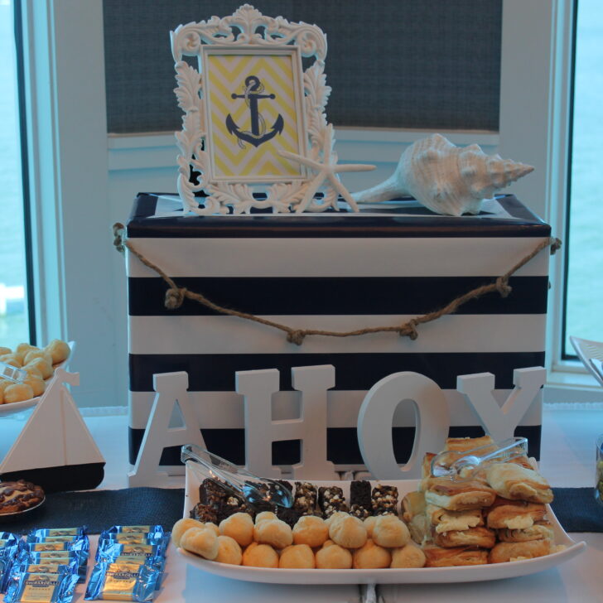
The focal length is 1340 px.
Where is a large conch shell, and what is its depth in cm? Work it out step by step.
Location: (446, 177)
Edge pixels: (352, 195), (533, 169)
Size in the image = √((533 − 352)² + (195 − 169)²) = 183 px
True size ≈ 24.8 cm
Distance from the camera = focal length × true size / size in the image = 1340 × 24.8 / 183 = 181.6 cm
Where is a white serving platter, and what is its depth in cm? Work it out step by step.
Location: (383, 572)
Edge pixels: (177, 549), (575, 556)
Size in the image = √((575 − 177)² + (556 − 549)²) = 398 px
True size ≈ 43.0 cm
Distance from the camera = focal length × true size / size in the image = 1340 × 43.0 / 398 = 144.8 cm
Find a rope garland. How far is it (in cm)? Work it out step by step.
Location: (298, 335)
Edge pixels: (116, 248), (553, 252)
Size in the image = √((553 − 116)² + (252 − 248)²) = 437 px
True size ≈ 57.1 cm
Distance from the camera = focal length × true size / size in the image = 1340 × 57.1 / 437 = 175.1 cm
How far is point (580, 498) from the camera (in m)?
1.698
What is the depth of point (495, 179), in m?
1.788
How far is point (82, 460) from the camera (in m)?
1.721
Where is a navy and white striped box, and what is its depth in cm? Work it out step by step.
Location: (339, 300)
Edge pixels: (130, 323), (544, 300)
Size in the image = √((544 − 130)² + (323 − 300)²) = 415 px
True size ≈ 54.4 cm
Distance from the camera = focal length × true size / size in the image = 1340 × 54.4 / 415 = 175.7 cm
